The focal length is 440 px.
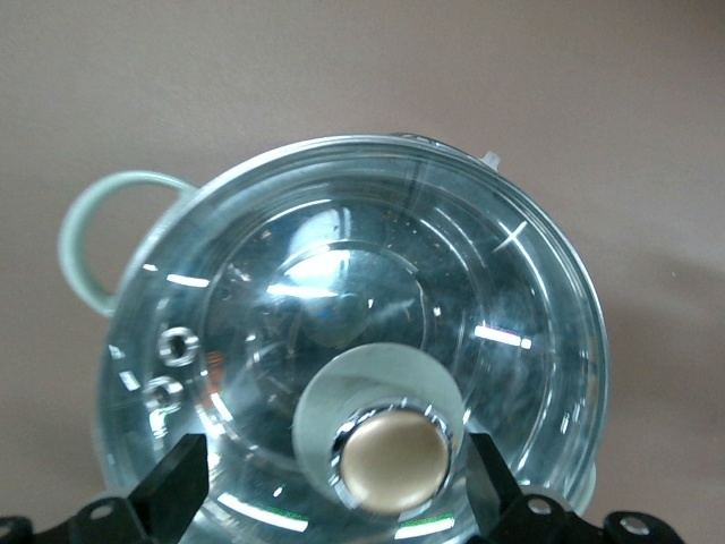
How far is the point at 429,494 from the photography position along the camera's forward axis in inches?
6.35

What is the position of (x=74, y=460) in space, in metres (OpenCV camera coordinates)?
(-0.217, 0.137, 0.324)

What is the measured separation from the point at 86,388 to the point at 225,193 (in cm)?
22.6

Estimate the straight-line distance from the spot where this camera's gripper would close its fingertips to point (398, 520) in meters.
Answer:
0.082

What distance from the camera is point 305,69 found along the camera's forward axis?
1.038ft

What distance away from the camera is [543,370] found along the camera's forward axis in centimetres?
23.4

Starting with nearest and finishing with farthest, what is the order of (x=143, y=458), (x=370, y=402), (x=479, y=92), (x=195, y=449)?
(x=195, y=449) < (x=370, y=402) < (x=143, y=458) < (x=479, y=92)

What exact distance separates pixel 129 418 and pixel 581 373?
0.223 meters

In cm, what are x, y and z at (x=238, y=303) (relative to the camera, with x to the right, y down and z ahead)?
(-6.4, 1.3, 22.1)

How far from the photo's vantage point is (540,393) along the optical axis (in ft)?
0.766

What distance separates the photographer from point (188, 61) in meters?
0.303

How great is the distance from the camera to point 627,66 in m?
0.355

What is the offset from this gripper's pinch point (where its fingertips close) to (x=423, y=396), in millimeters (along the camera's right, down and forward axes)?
(32, -16, 5)

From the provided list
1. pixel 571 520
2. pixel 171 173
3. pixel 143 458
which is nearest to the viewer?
pixel 571 520

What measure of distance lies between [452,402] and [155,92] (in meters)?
0.283

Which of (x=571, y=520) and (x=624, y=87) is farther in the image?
(x=624, y=87)

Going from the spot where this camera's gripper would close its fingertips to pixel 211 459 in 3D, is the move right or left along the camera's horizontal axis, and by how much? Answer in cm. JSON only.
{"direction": "left", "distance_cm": 6.5}

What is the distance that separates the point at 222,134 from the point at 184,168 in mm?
37

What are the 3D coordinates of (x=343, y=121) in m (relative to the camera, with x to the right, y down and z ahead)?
(-0.016, -0.115, 0.325)

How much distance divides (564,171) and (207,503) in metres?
0.342

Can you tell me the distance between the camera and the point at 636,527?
0.307 ft

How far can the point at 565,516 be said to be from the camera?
0.331ft

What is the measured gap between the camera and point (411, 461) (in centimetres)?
15.8

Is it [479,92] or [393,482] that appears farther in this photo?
[479,92]

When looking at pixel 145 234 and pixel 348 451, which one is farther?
pixel 145 234

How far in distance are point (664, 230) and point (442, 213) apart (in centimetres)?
26.9

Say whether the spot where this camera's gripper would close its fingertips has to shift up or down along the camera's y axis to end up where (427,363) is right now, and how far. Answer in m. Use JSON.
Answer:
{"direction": "up", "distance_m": 0.026}
